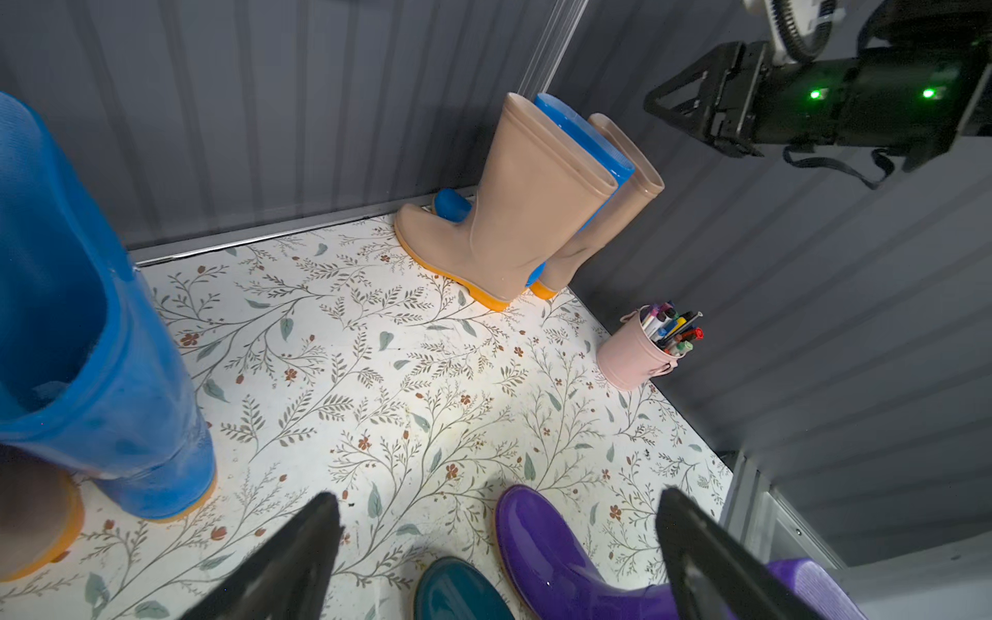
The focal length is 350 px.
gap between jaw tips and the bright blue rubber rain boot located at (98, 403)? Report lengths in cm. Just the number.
15.0
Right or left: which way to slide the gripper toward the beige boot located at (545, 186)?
right
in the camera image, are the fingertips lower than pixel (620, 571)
no
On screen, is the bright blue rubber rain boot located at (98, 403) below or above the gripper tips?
above
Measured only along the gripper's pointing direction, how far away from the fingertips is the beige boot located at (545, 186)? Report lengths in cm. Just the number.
38.8
